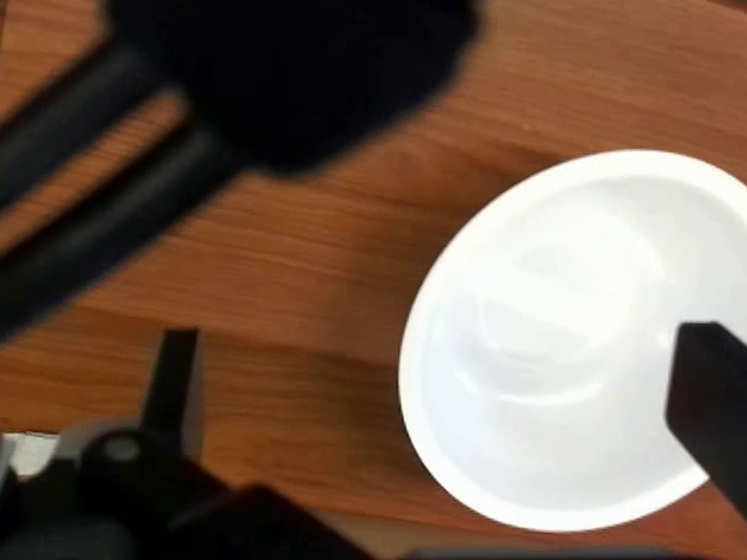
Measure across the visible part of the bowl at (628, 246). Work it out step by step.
True size ≈ 21.0 cm
Edge pixels: (467, 505), (722, 170)
Size in the image = √((722 − 467)² + (505 − 170)²) = 421 px
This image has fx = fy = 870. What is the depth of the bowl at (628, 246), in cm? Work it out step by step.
Depth = focal length × true size ÷ size in the image = 870 × 21.0 ÷ 421 = 43.4 cm
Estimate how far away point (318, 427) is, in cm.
51.7
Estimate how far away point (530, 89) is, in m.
0.47
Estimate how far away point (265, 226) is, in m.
0.48
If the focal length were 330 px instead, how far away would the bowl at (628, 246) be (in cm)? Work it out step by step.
Depth = focal length × true size ÷ size in the image = 330 × 21.0 ÷ 421 = 16.5 cm
